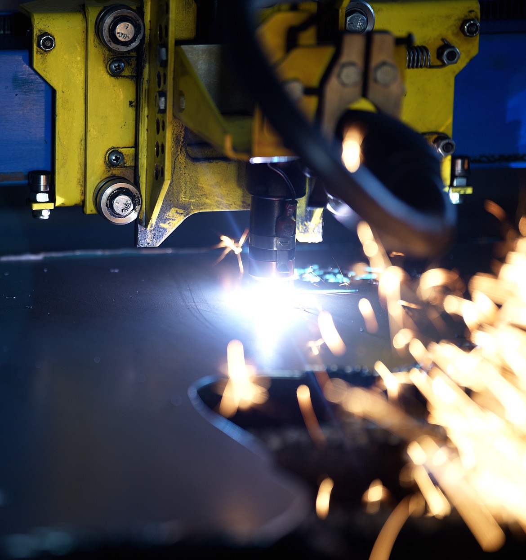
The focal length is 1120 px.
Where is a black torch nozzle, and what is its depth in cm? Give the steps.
Location: (274, 218)
Opposite edges: (269, 278), (277, 164)
Apparent size = sqrt((277 - 269)**2 + (278 - 164)**2) = 114 px
Real size ~ 10.8 cm
Depth = focal length * real size / apparent size = 1120 * 10.8 / 114 = 106.1 cm
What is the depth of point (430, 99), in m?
1.06
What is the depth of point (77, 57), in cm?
105.0
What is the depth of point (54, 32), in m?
1.04
